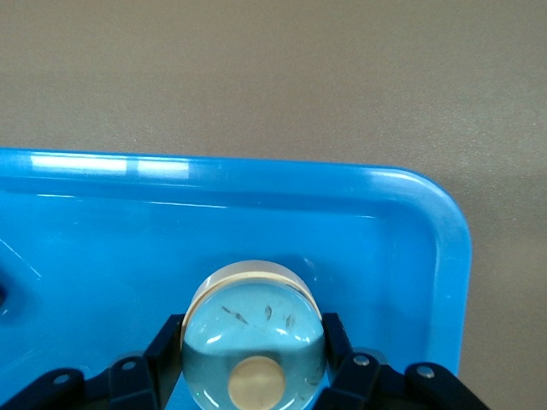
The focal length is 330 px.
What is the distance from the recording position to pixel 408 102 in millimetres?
159

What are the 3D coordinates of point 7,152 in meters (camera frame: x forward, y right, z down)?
(0.147, -0.120, -0.024)

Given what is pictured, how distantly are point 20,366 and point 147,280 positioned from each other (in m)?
0.10

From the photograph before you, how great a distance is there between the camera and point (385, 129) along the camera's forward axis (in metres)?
0.16

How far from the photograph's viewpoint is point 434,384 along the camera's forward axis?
97 mm

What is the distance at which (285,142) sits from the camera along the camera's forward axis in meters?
0.17

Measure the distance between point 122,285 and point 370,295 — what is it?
0.14m

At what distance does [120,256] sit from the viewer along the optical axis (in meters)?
0.18

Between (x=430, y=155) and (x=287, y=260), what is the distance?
0.288ft

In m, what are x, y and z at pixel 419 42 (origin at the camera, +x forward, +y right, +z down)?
(0.156, 0.068, -0.078)

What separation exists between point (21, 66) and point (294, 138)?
0.513ft

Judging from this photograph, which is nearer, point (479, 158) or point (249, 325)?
point (249, 325)

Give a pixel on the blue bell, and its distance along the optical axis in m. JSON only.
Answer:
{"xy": [254, 342], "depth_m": 0.119}

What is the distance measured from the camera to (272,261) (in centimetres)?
17.2

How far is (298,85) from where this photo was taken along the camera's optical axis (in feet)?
0.54

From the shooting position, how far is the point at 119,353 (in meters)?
0.19

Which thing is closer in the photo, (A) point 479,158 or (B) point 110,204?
(A) point 479,158
